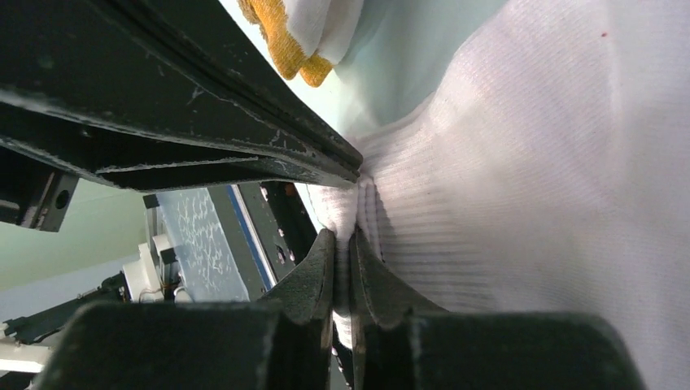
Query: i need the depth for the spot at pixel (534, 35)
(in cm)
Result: 7.9
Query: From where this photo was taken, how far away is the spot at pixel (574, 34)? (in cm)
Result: 7.3
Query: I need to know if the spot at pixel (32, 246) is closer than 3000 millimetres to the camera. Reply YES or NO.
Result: YES.
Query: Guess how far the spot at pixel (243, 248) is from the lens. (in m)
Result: 0.298
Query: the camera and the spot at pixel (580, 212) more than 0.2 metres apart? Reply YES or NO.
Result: NO.
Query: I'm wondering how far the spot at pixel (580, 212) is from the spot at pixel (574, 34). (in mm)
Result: 38
